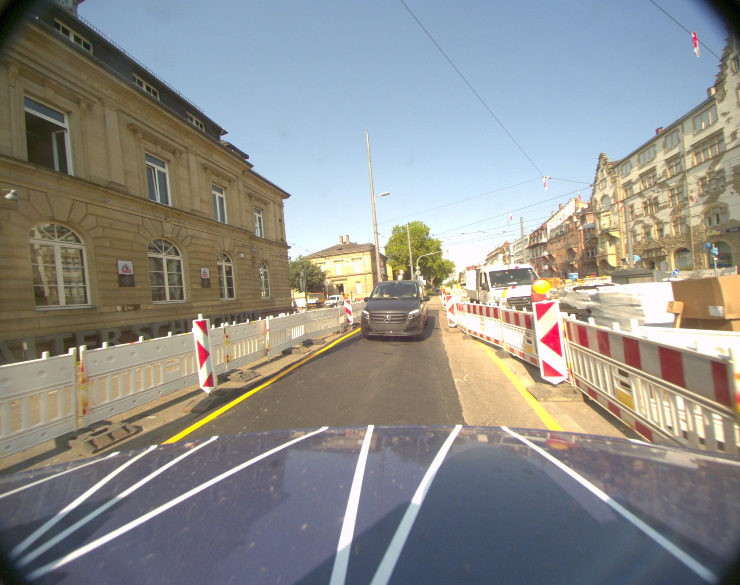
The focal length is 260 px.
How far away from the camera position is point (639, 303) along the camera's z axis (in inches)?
152

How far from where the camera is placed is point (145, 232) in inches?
416

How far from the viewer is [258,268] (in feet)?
58.3

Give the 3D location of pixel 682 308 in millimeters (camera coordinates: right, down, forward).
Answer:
(3539, 151, 2958)

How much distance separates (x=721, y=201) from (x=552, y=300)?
119 feet

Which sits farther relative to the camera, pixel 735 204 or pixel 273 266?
pixel 735 204

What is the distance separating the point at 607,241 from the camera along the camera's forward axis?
141 feet

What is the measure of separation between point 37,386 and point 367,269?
1799 inches

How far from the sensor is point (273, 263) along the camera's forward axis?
19465 mm

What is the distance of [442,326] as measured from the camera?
36.8 feet

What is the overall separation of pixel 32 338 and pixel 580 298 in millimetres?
14167

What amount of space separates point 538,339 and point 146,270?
13420 millimetres

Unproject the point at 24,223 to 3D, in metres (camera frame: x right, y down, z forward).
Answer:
(-9.91, -2.05, 7.41)

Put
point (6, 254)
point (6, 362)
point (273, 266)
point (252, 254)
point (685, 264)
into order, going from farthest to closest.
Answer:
1. point (685, 264)
2. point (273, 266)
3. point (252, 254)
4. point (6, 254)
5. point (6, 362)

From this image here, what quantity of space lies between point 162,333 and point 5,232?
203 inches

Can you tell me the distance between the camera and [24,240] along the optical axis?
24.4ft

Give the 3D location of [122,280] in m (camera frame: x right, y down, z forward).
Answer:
(-9.19, -0.54, 9.58)

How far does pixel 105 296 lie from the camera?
358 inches

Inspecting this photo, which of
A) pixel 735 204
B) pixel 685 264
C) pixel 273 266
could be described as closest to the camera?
pixel 273 266

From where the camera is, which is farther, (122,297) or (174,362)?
(122,297)

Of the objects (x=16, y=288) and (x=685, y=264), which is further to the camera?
(x=685, y=264)

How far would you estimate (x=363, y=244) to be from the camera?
5424 centimetres

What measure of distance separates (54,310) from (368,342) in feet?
32.2
